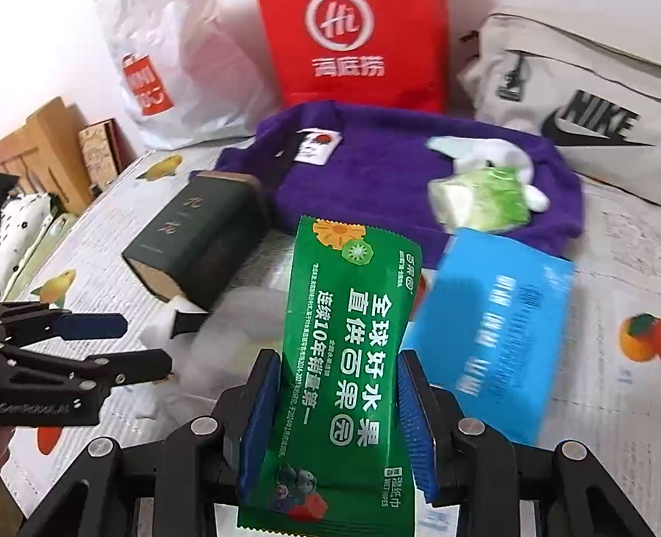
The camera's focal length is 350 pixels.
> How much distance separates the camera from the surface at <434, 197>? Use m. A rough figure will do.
0.28
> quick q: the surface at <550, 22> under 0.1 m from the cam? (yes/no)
No.
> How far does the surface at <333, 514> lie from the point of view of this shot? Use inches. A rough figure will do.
3
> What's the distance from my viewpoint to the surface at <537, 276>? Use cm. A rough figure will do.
19
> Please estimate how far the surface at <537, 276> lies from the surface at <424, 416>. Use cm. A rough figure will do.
15
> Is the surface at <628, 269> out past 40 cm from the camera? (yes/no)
No.
